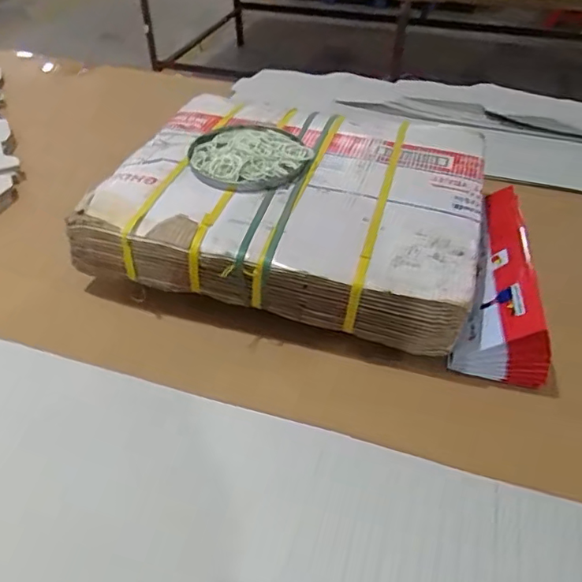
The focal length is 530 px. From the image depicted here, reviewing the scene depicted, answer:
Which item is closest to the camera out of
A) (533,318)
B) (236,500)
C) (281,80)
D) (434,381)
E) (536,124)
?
(236,500)

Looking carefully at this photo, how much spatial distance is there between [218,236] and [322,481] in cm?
31.3

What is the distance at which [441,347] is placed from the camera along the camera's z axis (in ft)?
2.045

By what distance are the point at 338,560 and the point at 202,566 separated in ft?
0.388

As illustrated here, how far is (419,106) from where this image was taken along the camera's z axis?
3.894 ft

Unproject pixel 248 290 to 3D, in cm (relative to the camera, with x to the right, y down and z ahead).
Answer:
(-5.2, 0.0, 65.0)

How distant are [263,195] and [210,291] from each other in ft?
0.481

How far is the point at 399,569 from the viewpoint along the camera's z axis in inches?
17.78

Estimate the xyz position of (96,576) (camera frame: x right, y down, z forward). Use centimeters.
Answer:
(-16.4, 24.1, 45.1)

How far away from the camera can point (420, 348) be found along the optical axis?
2.083 feet

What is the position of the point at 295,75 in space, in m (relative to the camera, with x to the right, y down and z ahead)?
(0.011, -0.529, 1.310)

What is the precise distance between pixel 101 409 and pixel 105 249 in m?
0.222

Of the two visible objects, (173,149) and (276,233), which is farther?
(173,149)

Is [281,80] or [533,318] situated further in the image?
[281,80]

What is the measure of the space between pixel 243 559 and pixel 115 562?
11.0 centimetres

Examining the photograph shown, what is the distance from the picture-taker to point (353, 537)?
18.57 inches

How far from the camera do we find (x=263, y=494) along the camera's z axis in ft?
1.644

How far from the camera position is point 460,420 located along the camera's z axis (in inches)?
25.84

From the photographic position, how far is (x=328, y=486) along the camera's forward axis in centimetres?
50.1

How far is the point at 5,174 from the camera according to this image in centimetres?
96.9

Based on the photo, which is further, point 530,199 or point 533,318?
point 530,199

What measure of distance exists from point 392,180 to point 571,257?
445mm

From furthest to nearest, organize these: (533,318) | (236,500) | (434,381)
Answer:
1. (434,381)
2. (533,318)
3. (236,500)
